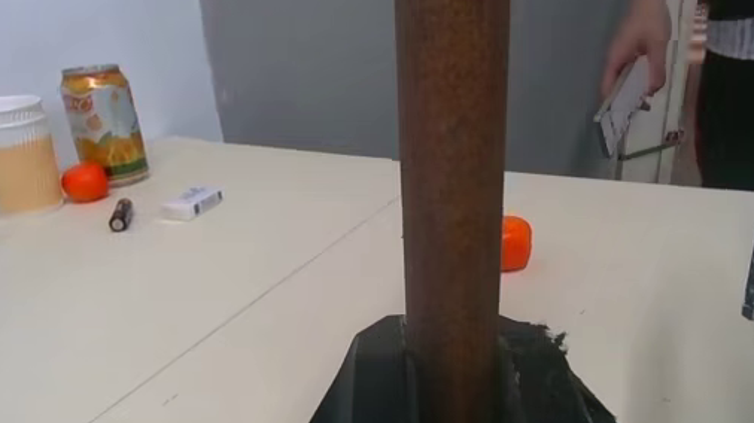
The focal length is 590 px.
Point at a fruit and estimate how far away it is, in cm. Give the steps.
Pixel: (85, 180)
Opposite edges: (84, 164), (84, 201)
Span in pixels = 201 - 164 = 37 px
Physical span ≈ 3.8 cm
Depth = focal length · physical span / span in pixels = 590 · 3.8 / 37 = 60.6 cm
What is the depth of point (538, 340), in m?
0.081
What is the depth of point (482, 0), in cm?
6.5
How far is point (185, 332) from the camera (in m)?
0.360
